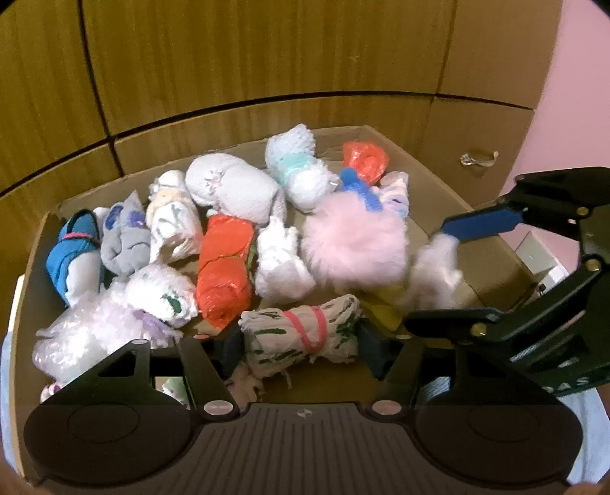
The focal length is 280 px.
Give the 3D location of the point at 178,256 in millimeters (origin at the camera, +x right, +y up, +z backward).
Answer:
(-80, -1, -172)

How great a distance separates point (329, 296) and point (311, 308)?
1.37 inches

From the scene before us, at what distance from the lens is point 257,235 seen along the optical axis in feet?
0.592

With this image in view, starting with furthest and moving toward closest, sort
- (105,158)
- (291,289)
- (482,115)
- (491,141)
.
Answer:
(491,141) → (482,115) → (105,158) → (291,289)

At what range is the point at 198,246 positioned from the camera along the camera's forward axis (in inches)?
7.09

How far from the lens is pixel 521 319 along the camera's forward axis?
86 millimetres

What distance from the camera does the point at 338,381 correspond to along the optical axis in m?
0.146

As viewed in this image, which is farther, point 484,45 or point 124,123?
point 484,45

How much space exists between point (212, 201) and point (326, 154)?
132 millimetres

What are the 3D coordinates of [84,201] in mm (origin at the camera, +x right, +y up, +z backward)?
(-191, 46, -191)

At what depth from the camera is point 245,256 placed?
0.163 metres

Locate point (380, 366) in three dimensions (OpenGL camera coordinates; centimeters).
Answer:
(3.0, -4.3, -10.1)

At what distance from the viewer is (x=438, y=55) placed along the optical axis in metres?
0.225

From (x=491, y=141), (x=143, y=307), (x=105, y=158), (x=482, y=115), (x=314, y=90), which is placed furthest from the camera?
(x=491, y=141)

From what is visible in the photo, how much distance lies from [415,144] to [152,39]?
30.6cm

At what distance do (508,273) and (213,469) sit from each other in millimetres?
194

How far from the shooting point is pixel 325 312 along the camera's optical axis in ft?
0.457

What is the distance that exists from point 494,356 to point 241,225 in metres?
0.152

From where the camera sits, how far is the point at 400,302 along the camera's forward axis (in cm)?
17.4

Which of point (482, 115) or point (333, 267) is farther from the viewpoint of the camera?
point (482, 115)

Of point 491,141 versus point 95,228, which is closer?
point 95,228

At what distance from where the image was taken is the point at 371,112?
0.855 ft

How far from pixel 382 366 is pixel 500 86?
43.0 centimetres
